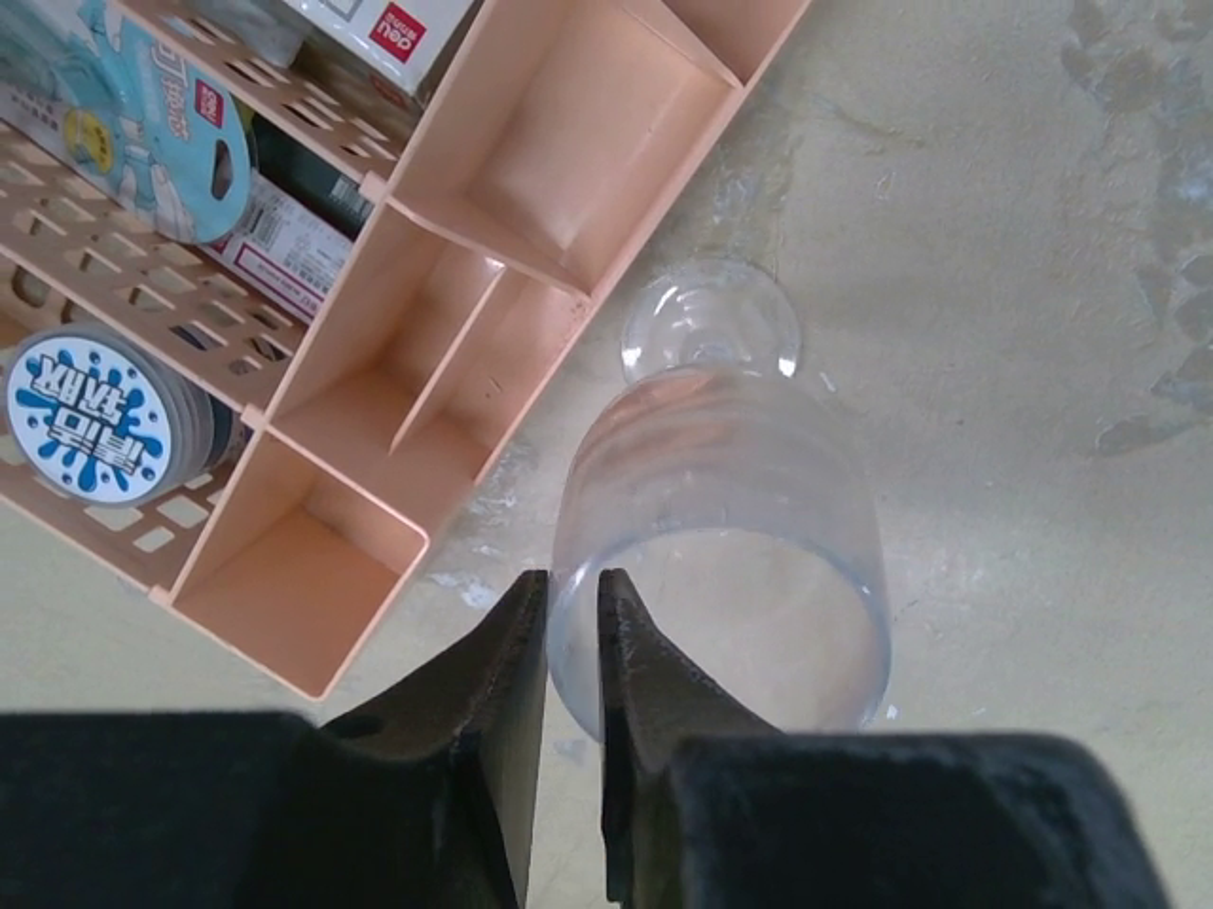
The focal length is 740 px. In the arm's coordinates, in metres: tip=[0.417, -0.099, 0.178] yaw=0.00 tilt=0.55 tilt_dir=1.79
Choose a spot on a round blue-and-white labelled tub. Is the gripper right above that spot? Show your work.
Round blue-and-white labelled tub: pixel (84, 417)
Going straight down, the gripper lands at: (642, 410)
Offset right in the image ~ -0.182 m
Offset up in the image ~ 0.009 m
Image right, in the arm's axes = (cos(yaw), sin(yaw)) = (cos(0.00), sin(0.00)) = (1.000, 0.000)
Image up, in the arm's axes = (-sin(yaw), cos(yaw)) = (0.000, 1.000)
Move = offset right * image right + offset up * image up = -0.182 * (1.000, 0.000) + 0.009 * (0.000, 1.000) = (-0.182, 0.009) m
New position = tip + move = (0.417, -0.099) + (-0.182, 0.009) = (0.235, -0.090) m
Length of the move = sqrt((-0.182)**2 + 0.009**2) = 0.182 m
Lined up (within 0.02 m)? 0.182 >= 0.02, so no
